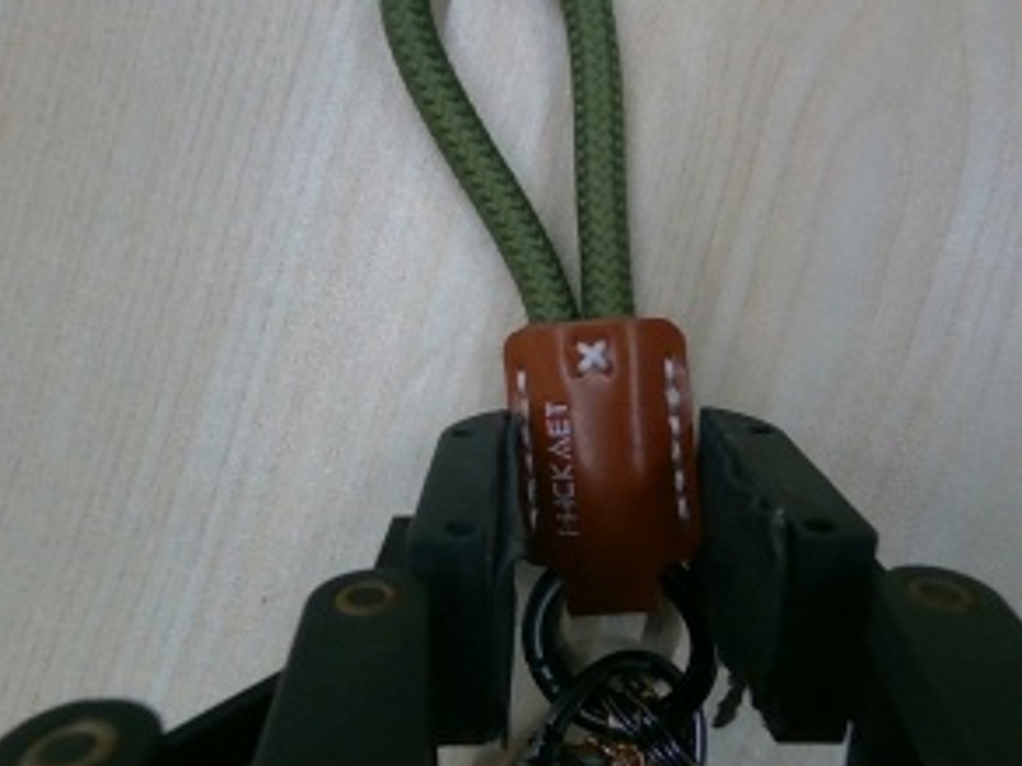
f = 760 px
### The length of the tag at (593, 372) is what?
1.3 in.

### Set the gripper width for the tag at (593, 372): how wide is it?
0.8 in.

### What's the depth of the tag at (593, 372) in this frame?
3.3 in.

